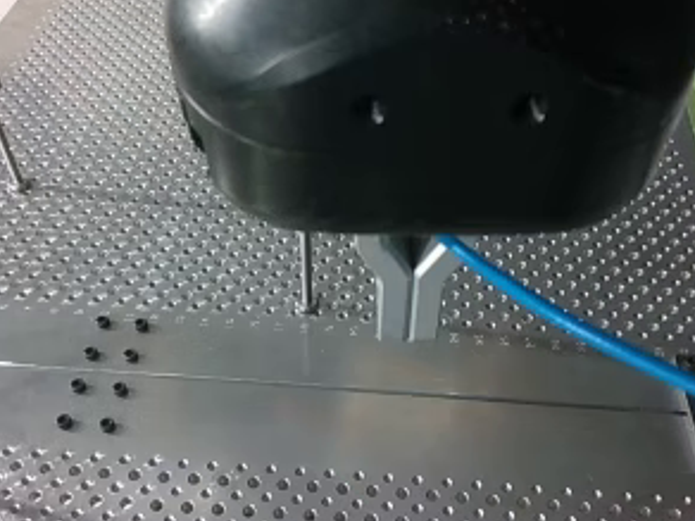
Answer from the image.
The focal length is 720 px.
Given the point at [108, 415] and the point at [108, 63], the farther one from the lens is the point at [108, 63].
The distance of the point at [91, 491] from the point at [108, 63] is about 0.526 meters.
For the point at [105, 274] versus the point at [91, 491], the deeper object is the point at [105, 274].
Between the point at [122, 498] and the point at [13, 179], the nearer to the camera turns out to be the point at [122, 498].
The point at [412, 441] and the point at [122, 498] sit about 0.198 meters from each other.
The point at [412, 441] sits 0.507 meters from the camera.
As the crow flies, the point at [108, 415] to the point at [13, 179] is 0.289 meters.
